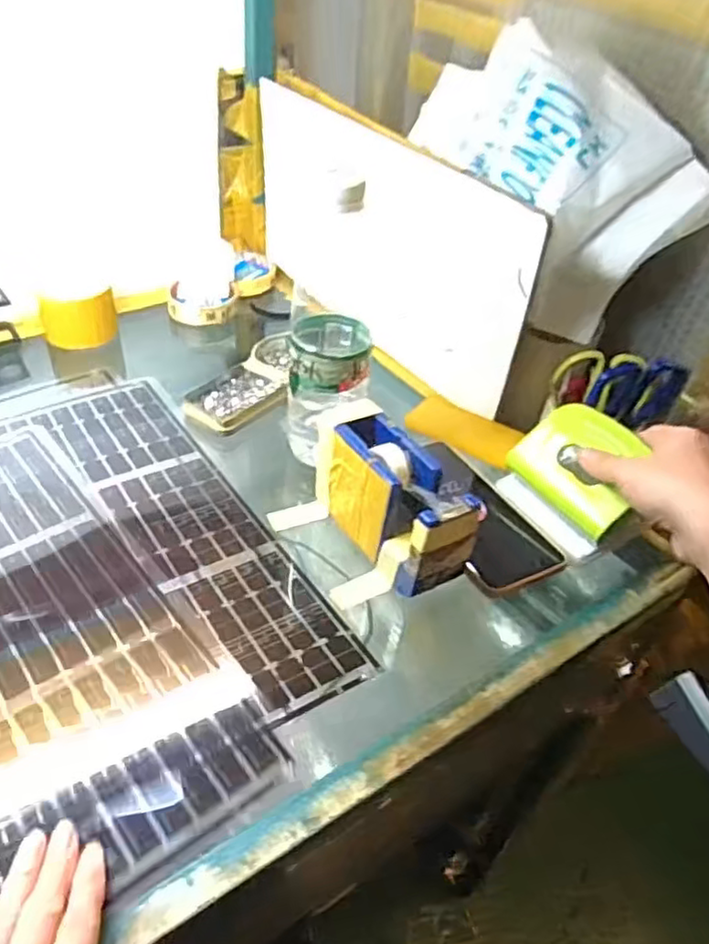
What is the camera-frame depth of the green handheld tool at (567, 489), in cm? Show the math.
Opposite edges: (533, 427), (630, 514)
Actual size across the view: about 10.0 cm
Size in the image = sqrt((630 - 533)^2 + (514 - 427)^2) = 130 px
Focal length: about 660 px
Distance from the camera = focal length * actual size / size in the image = 660 * 10.0 / 130 = 50.8 cm
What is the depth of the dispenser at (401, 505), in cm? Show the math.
Opposite edges: (368, 403), (368, 600)
Actual size across the view: about 14.5 cm
Size in the image = 600 - 403 = 197 px
Distance from the camera = focal length * actual size / size in the image = 660 * 14.5 / 197 = 48.6 cm
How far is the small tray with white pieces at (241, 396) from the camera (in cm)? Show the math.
Opposite edges: (198, 424), (278, 379)
Actual size across the view: about 8.8 cm
Size in the image = sqrt((278 - 198)^2 + (424 - 379)^2) = 92 px
Distance from the camera = focal length * actual size / size in the image = 660 * 8.8 / 92 = 63.1 cm
